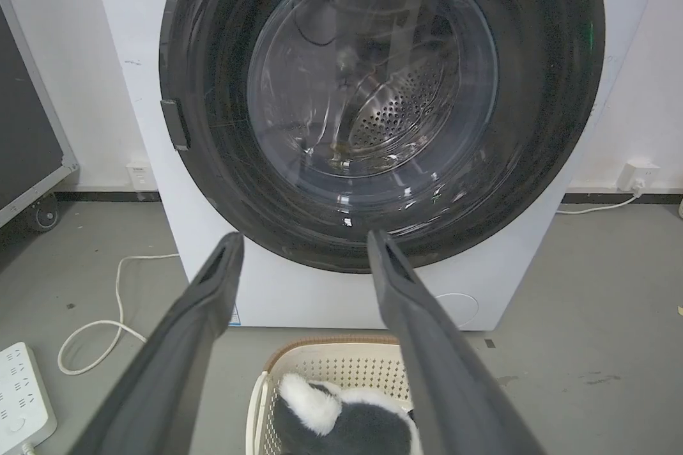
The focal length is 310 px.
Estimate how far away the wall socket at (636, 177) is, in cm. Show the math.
True size ~ 10.2 cm
Edges: (630, 191), (645, 161)
Size in pixels = sqrt((645 - 630)**2 + (191 - 161)**2) = 34 px
Distance from the camera = focal length * true size / size in pixels = 310 * 10.2 / 34 = 93.0 cm
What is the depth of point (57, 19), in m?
0.825
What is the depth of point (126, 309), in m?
0.742
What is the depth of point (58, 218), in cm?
108.2
